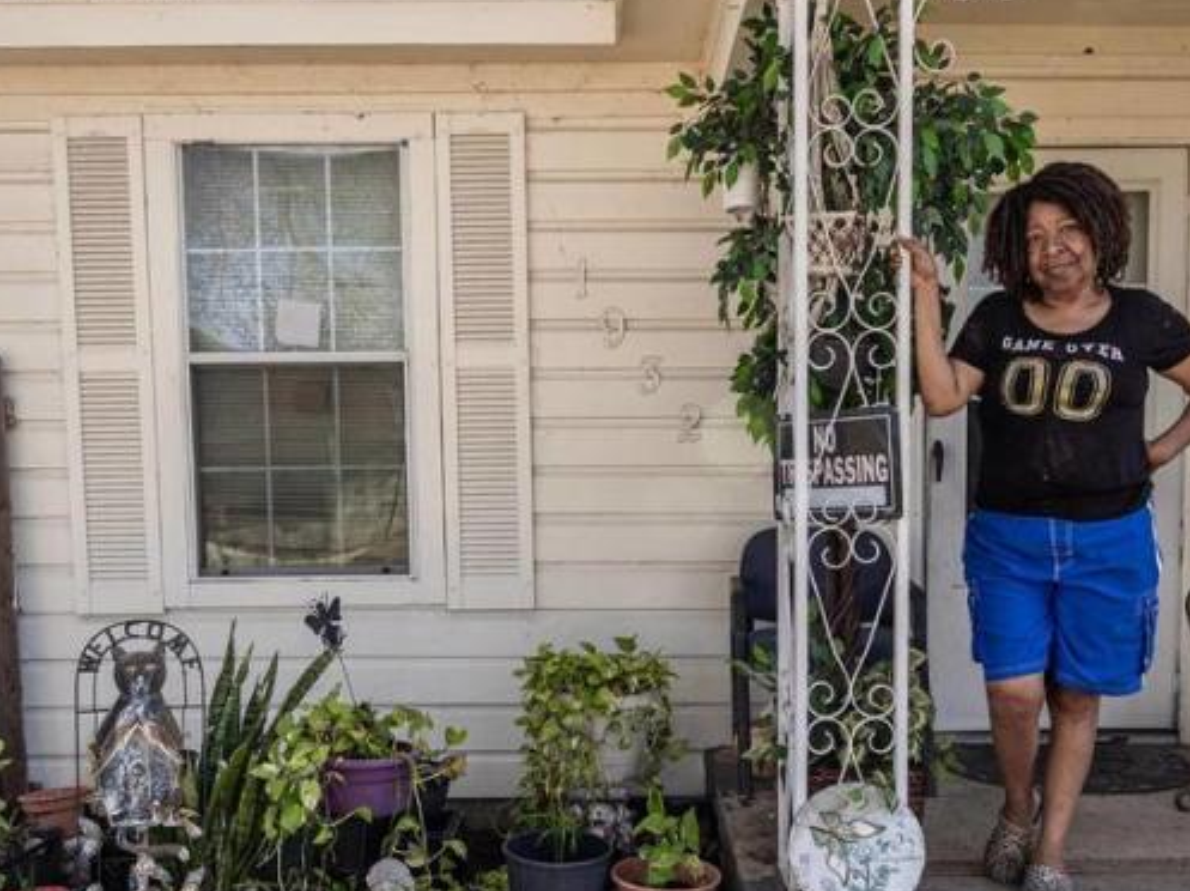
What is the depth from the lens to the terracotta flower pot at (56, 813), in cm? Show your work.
Opposite edges: (16, 802), (85, 802)
Real size across the view ≈ 21.5 cm
Apparent size = 85 - 16 = 69 px
Focal length ≈ 1230 px
Distance = focal length · real size / apparent size = 1230 · 21.5 / 69 = 383.3 cm
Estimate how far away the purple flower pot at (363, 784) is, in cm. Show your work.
Opposite edges: (324, 788), (413, 788)
Real size across the view ≈ 23.1 cm
Apparent size = 413 - 324 = 89 px
Distance = focal length · real size / apparent size = 1230 · 23.1 / 89 = 319.2 cm
